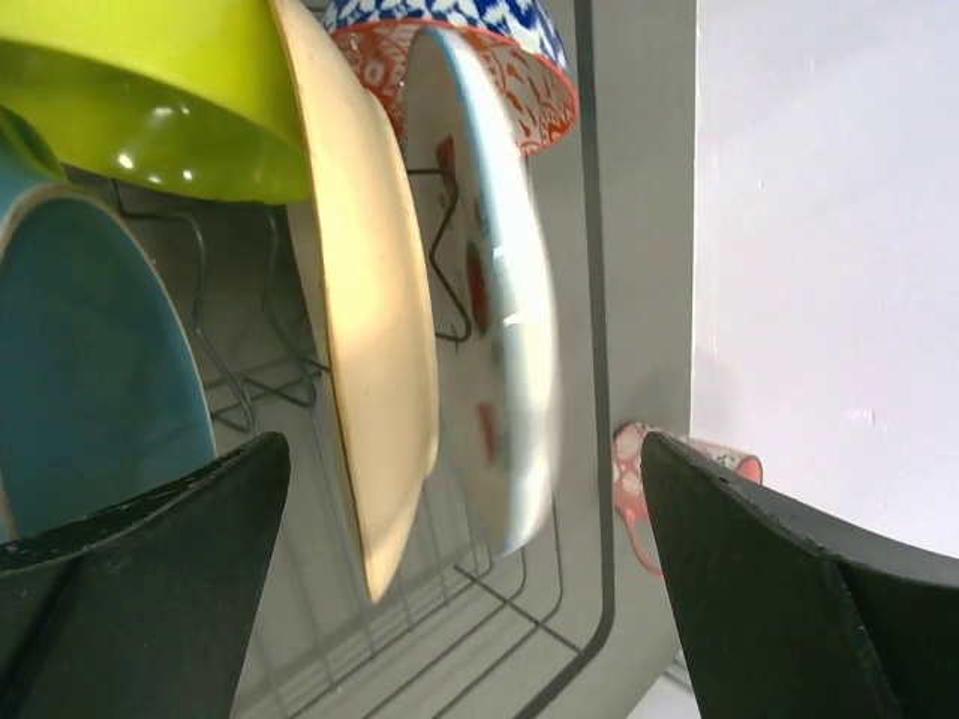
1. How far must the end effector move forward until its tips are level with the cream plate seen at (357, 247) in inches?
approximately 0.6 inches
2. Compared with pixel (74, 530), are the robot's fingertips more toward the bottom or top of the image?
top
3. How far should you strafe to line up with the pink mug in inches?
5.5 inches right
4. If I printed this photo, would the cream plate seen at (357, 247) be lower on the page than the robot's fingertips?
no
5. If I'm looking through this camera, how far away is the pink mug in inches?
approximately 21.2 inches
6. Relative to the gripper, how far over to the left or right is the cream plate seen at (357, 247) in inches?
0.8 inches left
